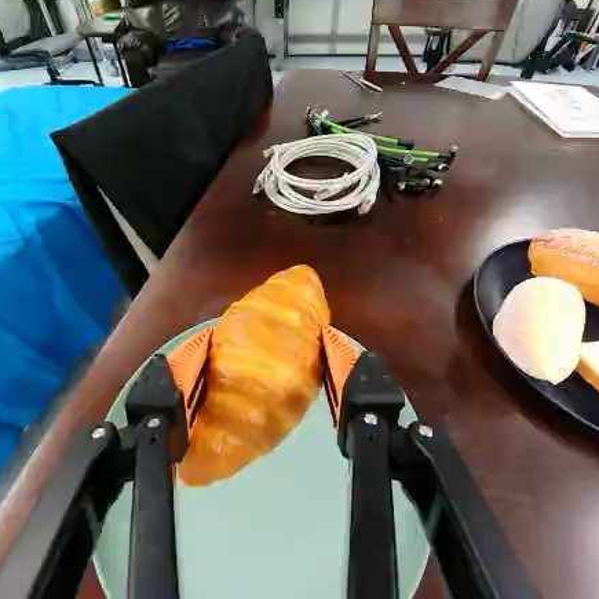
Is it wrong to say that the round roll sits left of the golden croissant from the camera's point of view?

yes

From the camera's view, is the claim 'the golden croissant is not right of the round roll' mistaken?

no

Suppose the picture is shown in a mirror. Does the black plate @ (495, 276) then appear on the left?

yes

